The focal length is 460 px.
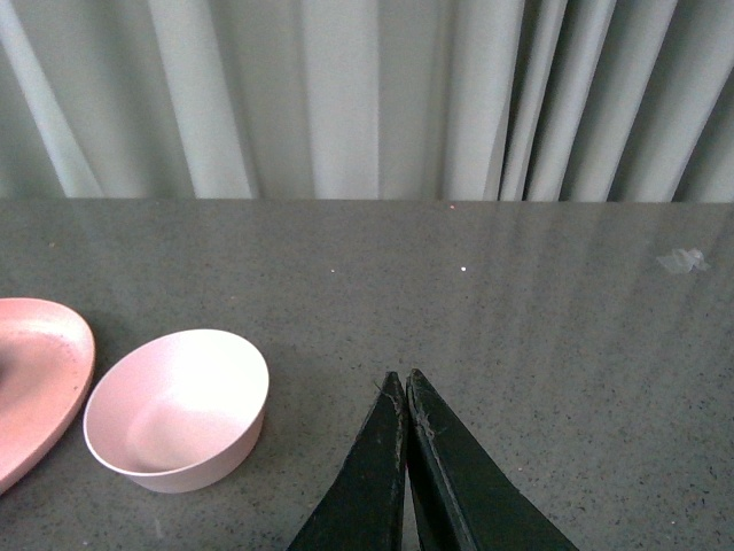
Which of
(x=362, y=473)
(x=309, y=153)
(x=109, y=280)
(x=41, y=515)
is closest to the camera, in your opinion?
(x=362, y=473)

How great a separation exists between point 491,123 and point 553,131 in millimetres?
81

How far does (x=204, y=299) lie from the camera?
461mm

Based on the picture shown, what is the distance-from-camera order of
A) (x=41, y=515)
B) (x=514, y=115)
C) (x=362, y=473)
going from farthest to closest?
(x=514, y=115) → (x=41, y=515) → (x=362, y=473)

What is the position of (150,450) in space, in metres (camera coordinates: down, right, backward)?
(0.119, -0.152, -0.317)

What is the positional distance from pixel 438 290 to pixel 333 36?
0.304 metres

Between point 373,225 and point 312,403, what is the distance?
288 mm

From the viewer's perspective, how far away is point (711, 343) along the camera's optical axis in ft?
1.350

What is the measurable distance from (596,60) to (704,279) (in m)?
0.268

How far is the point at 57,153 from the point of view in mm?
611

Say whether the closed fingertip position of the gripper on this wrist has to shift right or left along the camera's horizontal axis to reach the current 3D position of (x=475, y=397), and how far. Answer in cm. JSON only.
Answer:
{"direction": "right", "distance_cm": 7.7}

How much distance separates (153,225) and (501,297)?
0.437 metres

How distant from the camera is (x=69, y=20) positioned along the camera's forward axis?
51.5 cm

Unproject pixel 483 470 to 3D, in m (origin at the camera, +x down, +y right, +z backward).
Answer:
(0.029, 0.018, -0.070)

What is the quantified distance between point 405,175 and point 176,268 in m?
0.316

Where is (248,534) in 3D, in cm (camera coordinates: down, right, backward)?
(15.4, -7.2, -27.5)

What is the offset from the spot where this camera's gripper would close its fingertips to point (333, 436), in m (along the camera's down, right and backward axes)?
(0.090, -0.033, -0.230)

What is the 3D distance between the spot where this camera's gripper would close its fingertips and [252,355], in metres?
0.259

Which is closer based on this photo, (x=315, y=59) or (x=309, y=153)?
(x=315, y=59)

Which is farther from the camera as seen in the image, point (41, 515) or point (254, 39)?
point (254, 39)

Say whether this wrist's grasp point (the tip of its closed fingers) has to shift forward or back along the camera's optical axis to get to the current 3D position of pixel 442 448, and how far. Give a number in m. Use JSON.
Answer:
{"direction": "back", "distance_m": 0.026}

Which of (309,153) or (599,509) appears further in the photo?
(309,153)

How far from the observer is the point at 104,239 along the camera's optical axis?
55.4 centimetres

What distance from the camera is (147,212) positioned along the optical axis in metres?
0.610

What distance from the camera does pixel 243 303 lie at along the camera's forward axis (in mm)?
454

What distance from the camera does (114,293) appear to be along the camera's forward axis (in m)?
0.468

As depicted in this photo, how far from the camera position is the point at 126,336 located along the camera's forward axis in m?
0.415
